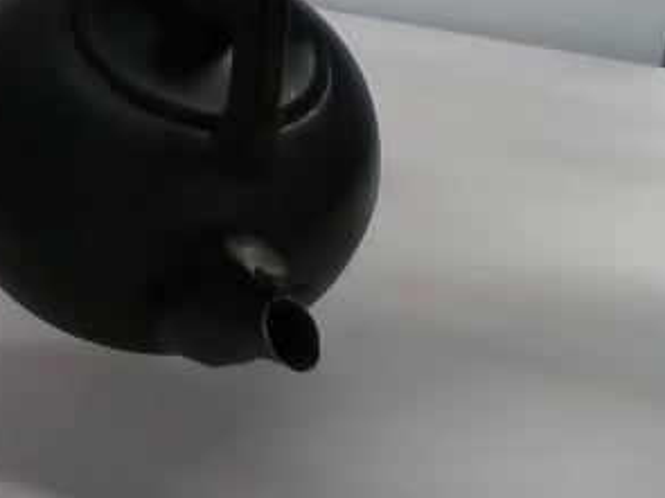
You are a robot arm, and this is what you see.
(1) How much further from the camera does the spot at (524, 52) appear to be than the spot at (68, 372)? Roughly is fine.
Solution: 39 centimeters
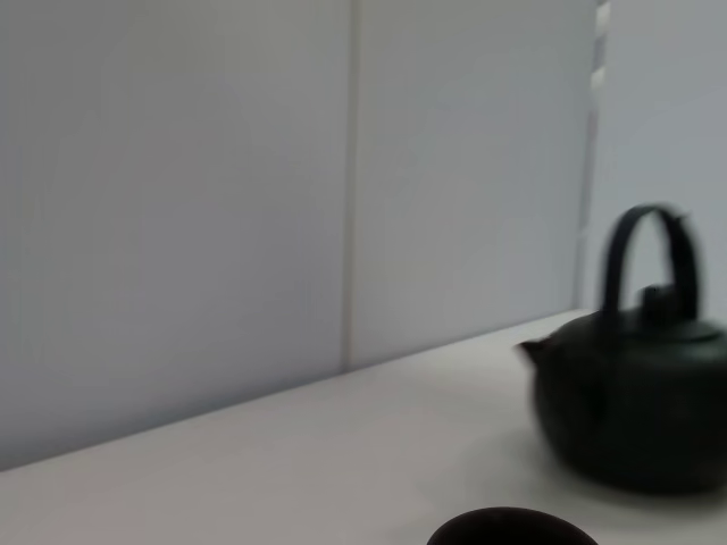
(2) How much further from the camera does the spot at (603, 32) appear to be than the spot at (143, 480)? Roughly is fine.
Solution: 43 centimeters
